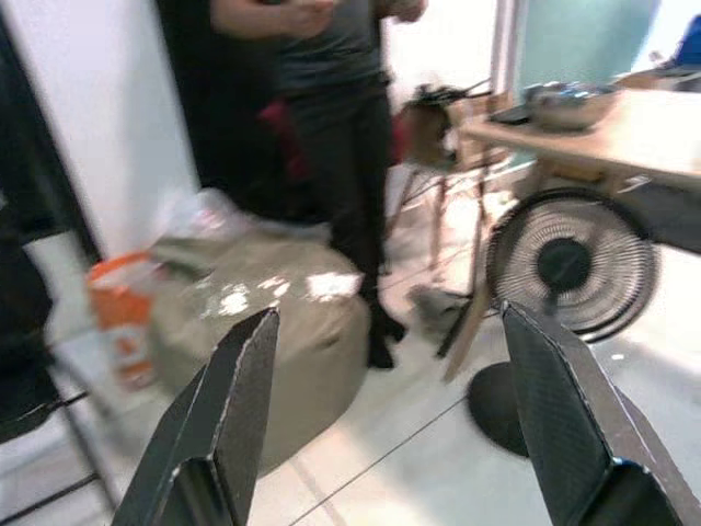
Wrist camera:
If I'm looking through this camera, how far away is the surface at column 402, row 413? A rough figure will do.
About 107 centimetres
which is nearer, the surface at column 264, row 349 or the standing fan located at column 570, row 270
The surface at column 264, row 349
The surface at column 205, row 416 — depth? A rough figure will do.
About 7 centimetres
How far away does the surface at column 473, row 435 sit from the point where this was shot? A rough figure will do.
About 101 centimetres
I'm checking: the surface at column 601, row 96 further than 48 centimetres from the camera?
Yes
